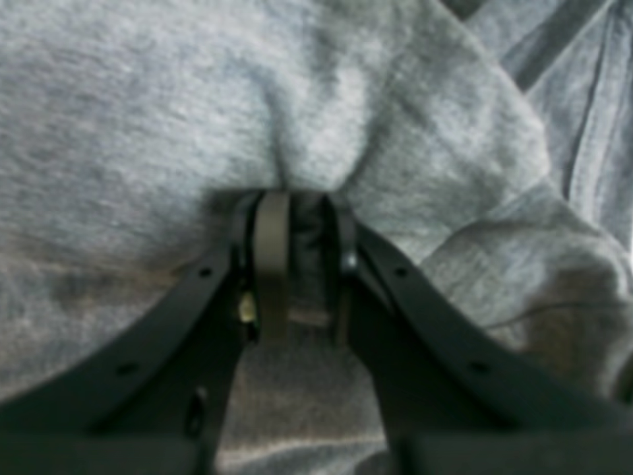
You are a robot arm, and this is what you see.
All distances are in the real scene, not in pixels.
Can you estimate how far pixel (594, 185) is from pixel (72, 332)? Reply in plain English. It comes to 164 millimetres.
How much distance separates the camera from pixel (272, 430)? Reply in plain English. About 110 millimetres from the camera.
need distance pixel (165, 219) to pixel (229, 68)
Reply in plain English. Around 46 millimetres, point to point.
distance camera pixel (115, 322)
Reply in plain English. 104 millimetres.
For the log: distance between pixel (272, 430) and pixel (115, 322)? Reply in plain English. About 57 millimetres, straight-line.
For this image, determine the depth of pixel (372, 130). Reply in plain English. 105 millimetres, roughly.
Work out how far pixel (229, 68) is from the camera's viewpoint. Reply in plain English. That's 101 millimetres.
